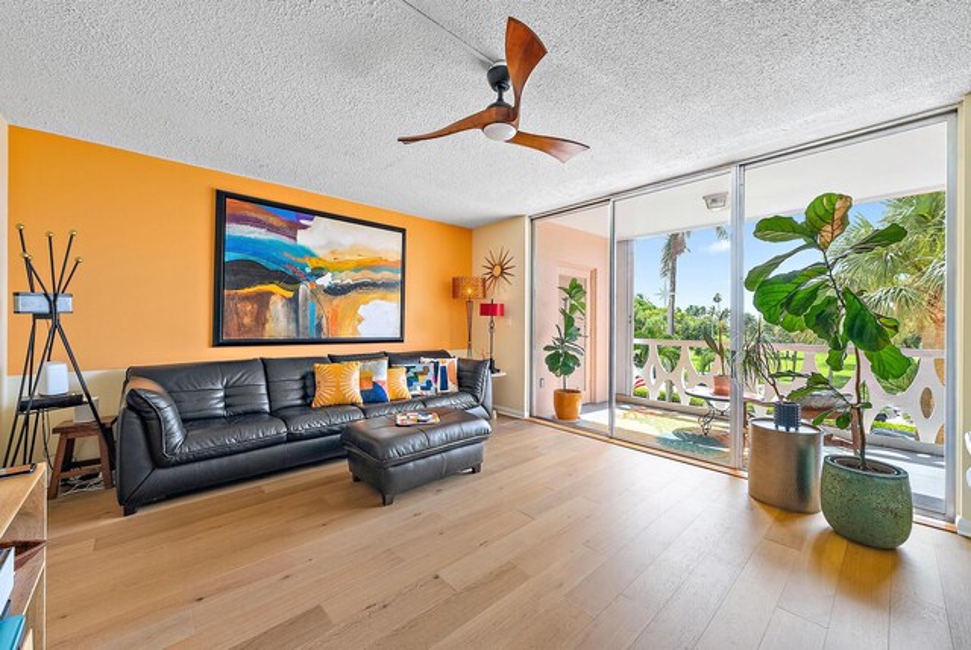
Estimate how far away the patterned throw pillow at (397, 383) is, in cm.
391.0
